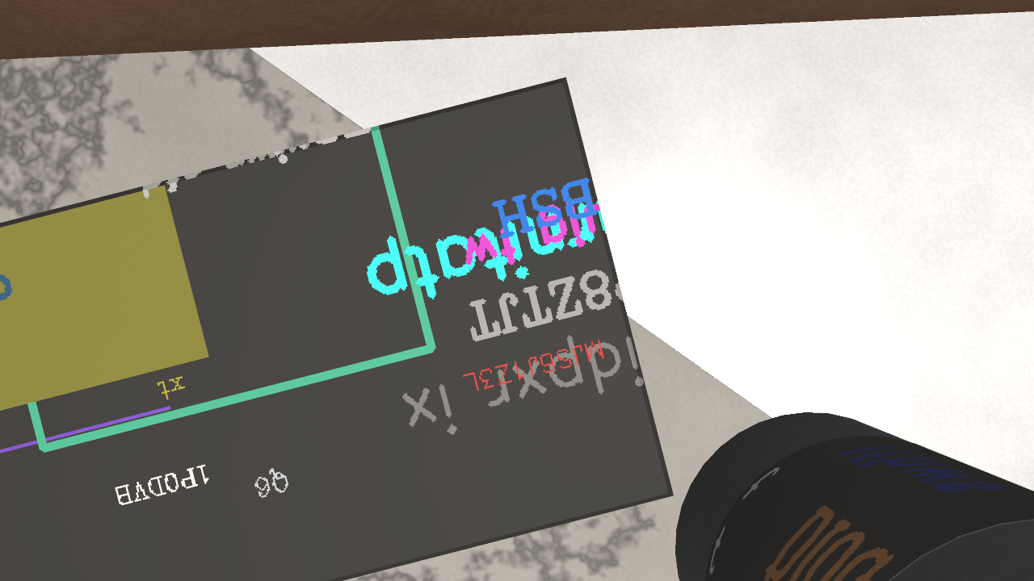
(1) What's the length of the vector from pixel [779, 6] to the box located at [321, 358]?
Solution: Just about 12.4 centimeters.
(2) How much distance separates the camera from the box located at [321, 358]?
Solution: About 18.0 centimeters from the camera.
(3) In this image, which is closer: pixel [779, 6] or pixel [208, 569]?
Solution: Pixel [208, 569] is nearer.
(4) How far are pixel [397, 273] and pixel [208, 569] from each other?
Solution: 5.5 centimeters or so.
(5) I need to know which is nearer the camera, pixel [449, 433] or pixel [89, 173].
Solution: Going with pixel [449, 433].
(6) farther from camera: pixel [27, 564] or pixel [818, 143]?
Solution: Pixel [818, 143] is further away.
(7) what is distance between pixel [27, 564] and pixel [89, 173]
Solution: ~10.5 centimeters
